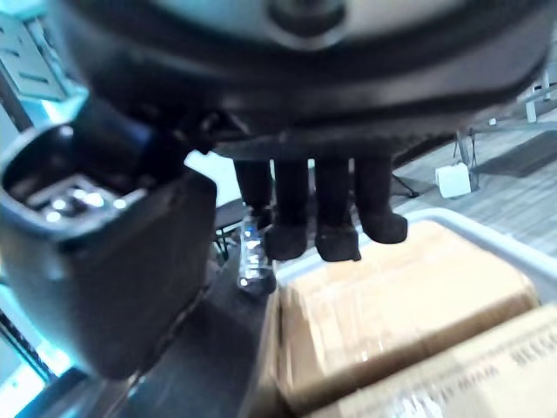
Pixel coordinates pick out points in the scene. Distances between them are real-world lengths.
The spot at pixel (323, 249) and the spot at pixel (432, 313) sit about 145 millimeters from each other.
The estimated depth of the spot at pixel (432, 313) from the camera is 199 millimeters.
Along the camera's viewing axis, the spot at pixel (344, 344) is 208 millimeters out.
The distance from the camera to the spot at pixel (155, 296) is 70 millimeters.
